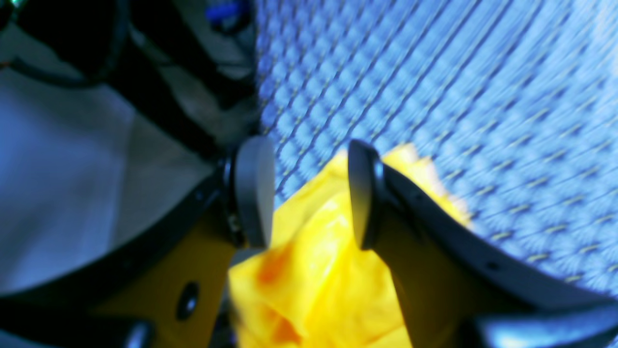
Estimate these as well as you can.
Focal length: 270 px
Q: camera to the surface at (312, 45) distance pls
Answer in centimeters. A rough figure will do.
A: Close to 32 cm.
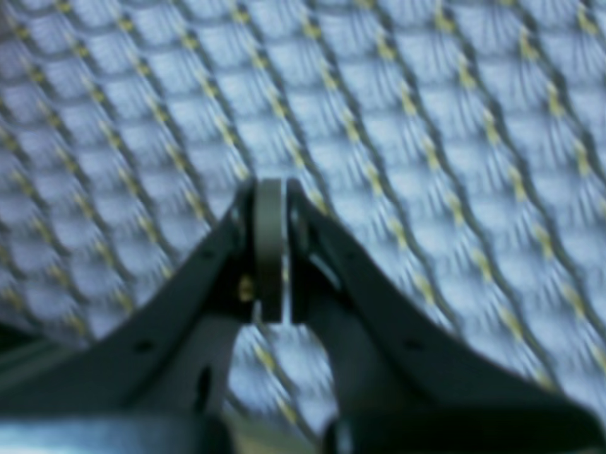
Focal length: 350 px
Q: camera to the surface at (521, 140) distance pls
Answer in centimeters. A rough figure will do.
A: Close to 16 cm.
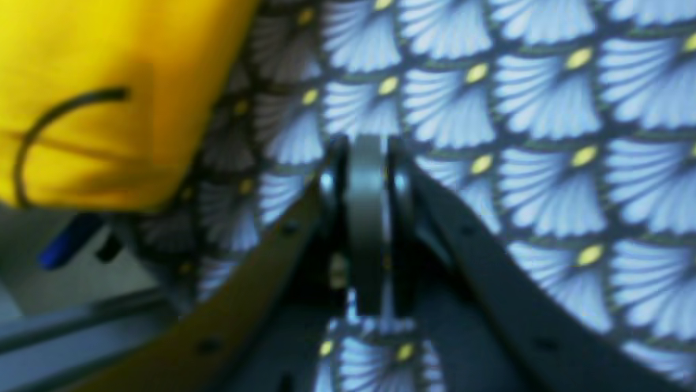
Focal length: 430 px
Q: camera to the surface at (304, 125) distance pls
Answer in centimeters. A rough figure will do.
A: Close to 15 cm.
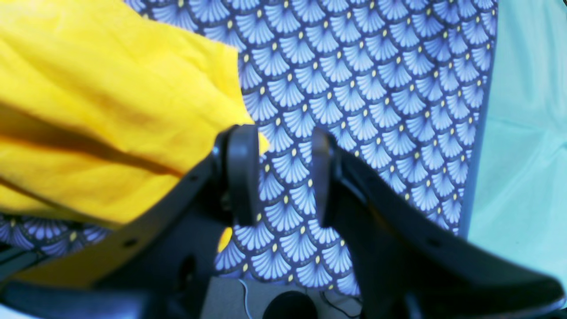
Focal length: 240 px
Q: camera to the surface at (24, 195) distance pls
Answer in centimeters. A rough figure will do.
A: Close to 15 cm.
